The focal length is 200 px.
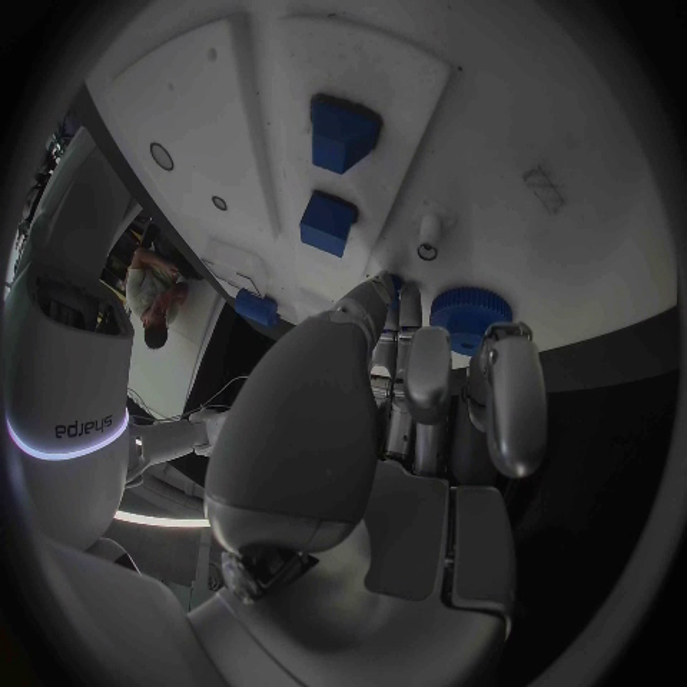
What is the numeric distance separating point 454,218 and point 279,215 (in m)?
0.097

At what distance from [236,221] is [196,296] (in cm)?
170.8

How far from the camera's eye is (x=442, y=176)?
0.056 meters

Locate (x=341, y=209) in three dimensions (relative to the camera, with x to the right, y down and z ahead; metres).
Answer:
(-0.002, -0.045, 0.073)

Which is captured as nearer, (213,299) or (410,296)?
(410,296)

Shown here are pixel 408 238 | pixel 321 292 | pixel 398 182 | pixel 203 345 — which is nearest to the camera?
pixel 398 182

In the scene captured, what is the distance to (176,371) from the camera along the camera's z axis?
4.150 feet

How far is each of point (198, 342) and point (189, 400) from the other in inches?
15.92

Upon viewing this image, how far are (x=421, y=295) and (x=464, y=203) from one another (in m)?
0.064

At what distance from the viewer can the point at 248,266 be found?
0.512 feet

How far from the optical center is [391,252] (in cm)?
10.2

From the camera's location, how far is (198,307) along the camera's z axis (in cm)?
133.1

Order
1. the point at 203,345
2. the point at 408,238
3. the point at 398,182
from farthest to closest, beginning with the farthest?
1. the point at 203,345
2. the point at 408,238
3. the point at 398,182

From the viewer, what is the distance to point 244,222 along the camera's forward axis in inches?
4.31

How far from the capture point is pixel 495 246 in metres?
0.067

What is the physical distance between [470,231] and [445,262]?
0.073ft

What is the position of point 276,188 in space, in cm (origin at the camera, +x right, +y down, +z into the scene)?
(-3.7, -6.8, 8.8)

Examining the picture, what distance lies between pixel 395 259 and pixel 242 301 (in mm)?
214

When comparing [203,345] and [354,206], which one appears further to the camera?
[203,345]

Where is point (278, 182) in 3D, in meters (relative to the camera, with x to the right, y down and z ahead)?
(-0.035, -0.068, 0.084)

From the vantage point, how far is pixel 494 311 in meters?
0.088

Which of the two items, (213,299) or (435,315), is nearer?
(435,315)

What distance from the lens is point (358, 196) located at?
70 mm
